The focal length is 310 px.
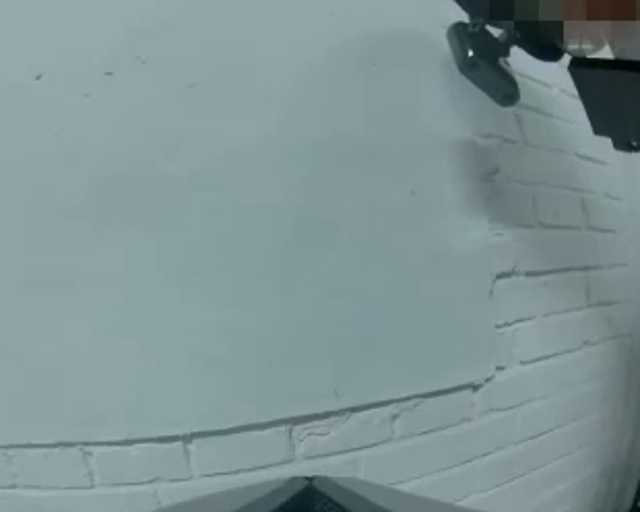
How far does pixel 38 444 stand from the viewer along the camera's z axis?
244 millimetres

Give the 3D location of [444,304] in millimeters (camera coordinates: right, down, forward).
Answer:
(150, 54, 356)

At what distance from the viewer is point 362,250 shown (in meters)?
0.342

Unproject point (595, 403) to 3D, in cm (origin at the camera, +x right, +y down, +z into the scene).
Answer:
(49.6, 23.2, 40.1)

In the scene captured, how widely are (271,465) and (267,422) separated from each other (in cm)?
5.5

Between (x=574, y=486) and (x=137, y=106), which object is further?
(x=574, y=486)

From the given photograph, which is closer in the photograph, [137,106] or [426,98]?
[137,106]

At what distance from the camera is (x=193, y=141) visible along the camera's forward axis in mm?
320

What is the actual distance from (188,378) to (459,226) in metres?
0.359

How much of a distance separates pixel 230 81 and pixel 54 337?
335 mm

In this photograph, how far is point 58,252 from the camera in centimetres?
27.8

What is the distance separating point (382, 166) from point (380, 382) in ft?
0.815

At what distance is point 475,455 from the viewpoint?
13.40 inches

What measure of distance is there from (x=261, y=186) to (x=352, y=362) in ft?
0.693

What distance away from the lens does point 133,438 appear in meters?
0.270

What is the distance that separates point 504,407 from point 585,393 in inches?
7.83

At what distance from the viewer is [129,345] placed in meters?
0.282

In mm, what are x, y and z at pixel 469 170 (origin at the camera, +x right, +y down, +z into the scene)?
(190, -116, 388)

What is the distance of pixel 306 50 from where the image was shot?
1.182ft

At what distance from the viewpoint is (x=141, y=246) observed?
0.297 m
